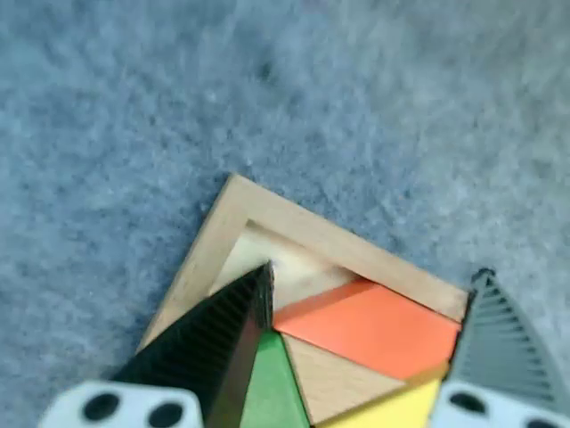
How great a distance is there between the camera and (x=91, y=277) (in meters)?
0.110

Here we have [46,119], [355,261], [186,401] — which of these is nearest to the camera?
[186,401]

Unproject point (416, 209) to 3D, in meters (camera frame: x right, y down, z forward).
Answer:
(0.043, -0.001, 0.130)

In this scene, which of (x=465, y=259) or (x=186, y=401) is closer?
(x=186, y=401)

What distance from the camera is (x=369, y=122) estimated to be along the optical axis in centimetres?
11.9

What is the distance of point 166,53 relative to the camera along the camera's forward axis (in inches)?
4.03

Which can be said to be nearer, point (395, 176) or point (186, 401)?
point (186, 401)

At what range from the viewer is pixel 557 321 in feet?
0.509

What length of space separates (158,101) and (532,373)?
10.5cm

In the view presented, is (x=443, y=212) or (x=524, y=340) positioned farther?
(x=443, y=212)

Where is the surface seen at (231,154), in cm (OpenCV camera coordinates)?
(-1.5, -1.6, 11.2)

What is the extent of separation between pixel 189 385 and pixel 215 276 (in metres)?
0.032

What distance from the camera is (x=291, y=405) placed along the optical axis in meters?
0.124

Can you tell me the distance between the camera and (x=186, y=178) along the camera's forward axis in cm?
11.0

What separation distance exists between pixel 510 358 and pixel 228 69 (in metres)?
0.095

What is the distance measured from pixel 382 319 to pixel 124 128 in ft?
0.305

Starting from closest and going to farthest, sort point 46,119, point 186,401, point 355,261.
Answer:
point 186,401 < point 46,119 < point 355,261

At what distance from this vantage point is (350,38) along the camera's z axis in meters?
0.113

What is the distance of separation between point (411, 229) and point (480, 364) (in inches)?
2.15

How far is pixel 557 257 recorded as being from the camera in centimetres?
14.8

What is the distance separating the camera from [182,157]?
0.357 feet

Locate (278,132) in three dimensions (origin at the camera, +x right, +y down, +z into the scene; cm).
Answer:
(-0.2, -2.3, 11.4)
